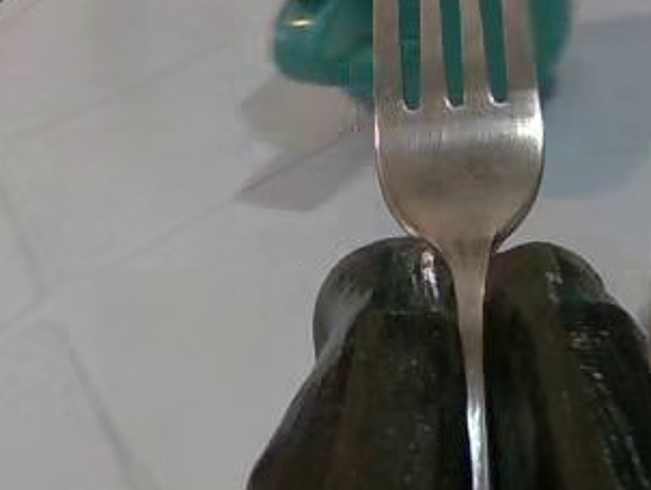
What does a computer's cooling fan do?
It moves air over hot parts to keep them from overheating.
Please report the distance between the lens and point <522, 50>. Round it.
12 centimetres.
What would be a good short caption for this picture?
Gripper holding a metal fork
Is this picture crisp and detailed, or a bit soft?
A bit soft and low-resolution
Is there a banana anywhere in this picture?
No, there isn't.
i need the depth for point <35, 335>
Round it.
22 centimetres.
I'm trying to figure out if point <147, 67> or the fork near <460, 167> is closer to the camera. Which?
The fork near <460, 167>.
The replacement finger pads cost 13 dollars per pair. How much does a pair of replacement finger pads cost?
13 dollars
